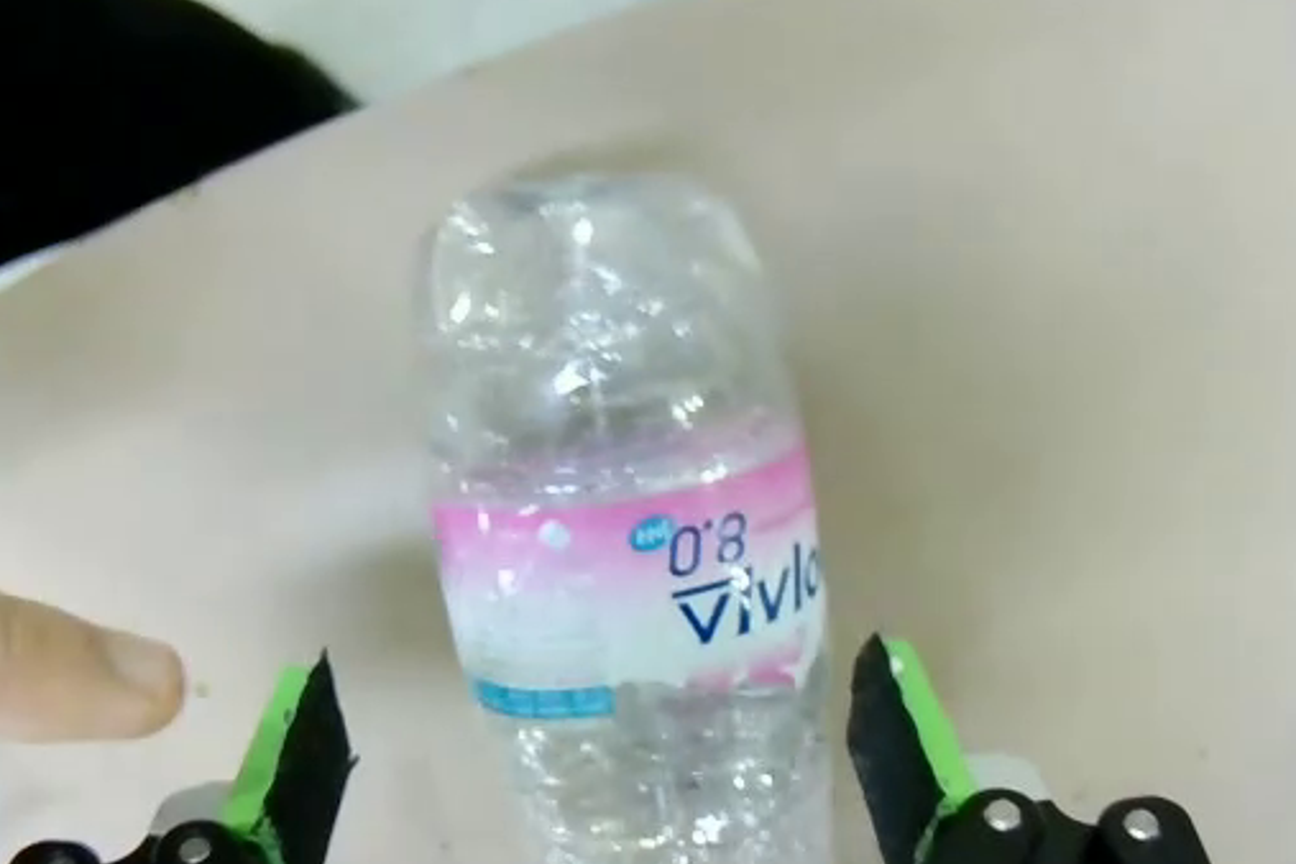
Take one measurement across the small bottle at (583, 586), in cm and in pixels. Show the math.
True size ~ 5.3 cm
Endpoints: (444, 601), (818, 562)
Size in the image = sqrt((818 - 444)**2 + (601 - 562)**2) = 376 px
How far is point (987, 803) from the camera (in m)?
0.092
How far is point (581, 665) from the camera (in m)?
0.123
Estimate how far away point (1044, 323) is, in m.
0.148
